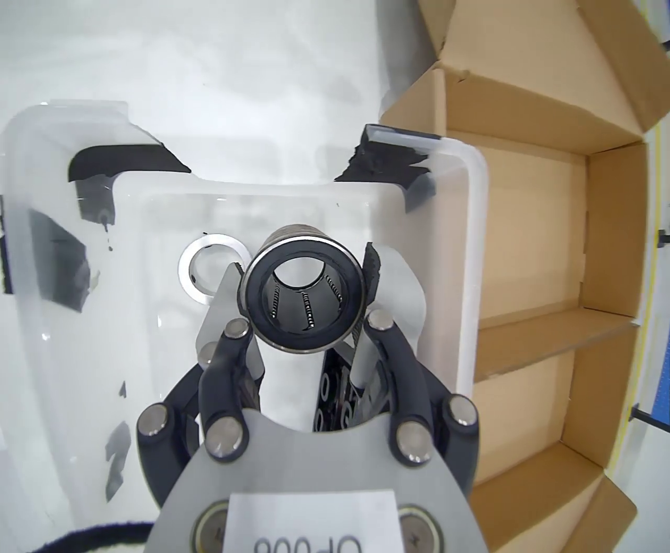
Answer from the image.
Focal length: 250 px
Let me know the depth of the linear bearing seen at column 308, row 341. about 108 millimeters
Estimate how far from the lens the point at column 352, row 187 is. about 207 millimeters
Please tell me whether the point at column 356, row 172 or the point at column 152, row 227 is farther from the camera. the point at column 152, row 227
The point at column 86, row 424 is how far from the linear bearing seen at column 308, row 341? about 119 millimeters
